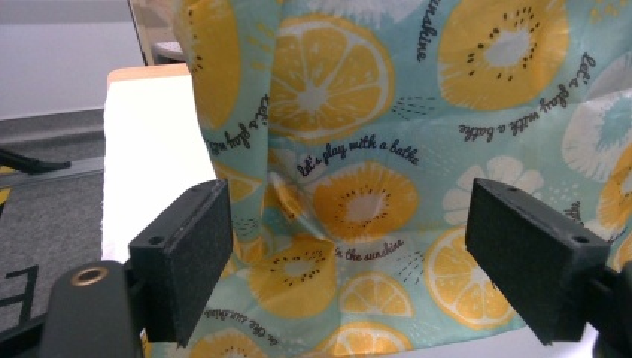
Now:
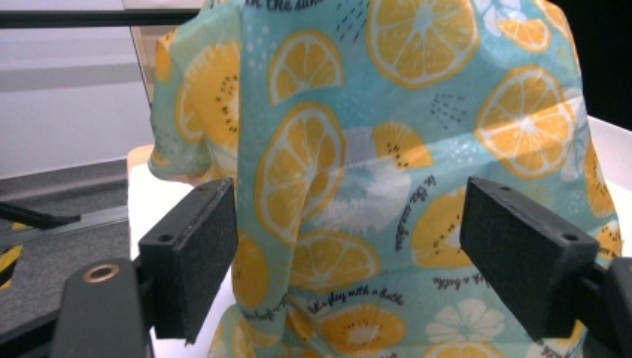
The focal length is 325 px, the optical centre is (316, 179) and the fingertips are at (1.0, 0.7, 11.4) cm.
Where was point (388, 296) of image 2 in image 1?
[400, 150]
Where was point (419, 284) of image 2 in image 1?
[441, 133]
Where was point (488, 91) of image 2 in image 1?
out of view
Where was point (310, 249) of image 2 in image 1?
[301, 44]
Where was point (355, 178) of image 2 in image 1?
out of view
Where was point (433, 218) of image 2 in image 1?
[471, 12]
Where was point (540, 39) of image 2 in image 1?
out of view
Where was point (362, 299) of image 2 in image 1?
[367, 154]
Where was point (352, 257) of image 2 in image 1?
[358, 62]
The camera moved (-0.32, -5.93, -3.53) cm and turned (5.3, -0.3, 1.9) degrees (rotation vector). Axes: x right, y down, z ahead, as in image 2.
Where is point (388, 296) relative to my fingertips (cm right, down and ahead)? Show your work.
In image 1: (400, 150)
Lens distortion: small
Without the rotation = (400, 150) rotated by (-5.3, 0.3, -1.9) degrees = (401, 177)
Disparity in y = 177 - 296 = -119 px
Pixels from centre = 177 - 179 = -2 px
Depth = (focal length * move down - pixels from centre * move ahead) / disparity = (325 * (-5.93) - (-2) * (-3.53)) / (-119) = (-1927.25 - 7.06) / (-119) = -1934.31 / (-119) = 16.3 cm
Right of the camera = (x - centre x) * depth / focal length = (388 - 316) * 16.3 / 325 = 3.6 cm
Down from the camera = (y - centre y) * depth / focal length = (296 - 179) * 16.3 / 325 = 5.9 cm
From the fingertips = (right, down, depth) - fingertips = (3.6, 5.9, 16.3) - (1.0, 0.7, 11.4) = (2.6, 5.2, 4.9) cm
Between the fingers? no
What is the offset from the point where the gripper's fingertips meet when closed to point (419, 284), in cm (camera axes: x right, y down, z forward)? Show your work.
In image 1: (441, 133)
Lens distortion: small
Without the rotation = (441, 133) rotated by (-5.3, 0.3, -1.9) degrees = (441, 159)
Disparity in y = 159 - 284 = -125 px
Pixels from centre = 159 - 179 = -20 px
Depth = (focal length * move down - pixels from centre * move ahead) / disparity = (325 * (-5.93) - (-20) * (-3.53)) / (-125) = (-1927.25 - 70.6) / (-125) = -1997.85 / (-125) = 16.0 cm
Right of the camera = (x - centre x) * depth / focal length = (419 - 316) * 16.0 / 325 = 5.1 cm
Down from the camera = (y - centre y) * depth / focal length = (284 - 179) * 16.0 / 325 = 5.2 cm
From the fingertips = (right, down, depth) - fingertips = (5.1, 5.2, 16.0) - (1.0, 0.7, 11.4) = (4.1, 4.5, 4.6) cm
Between the fingers? no
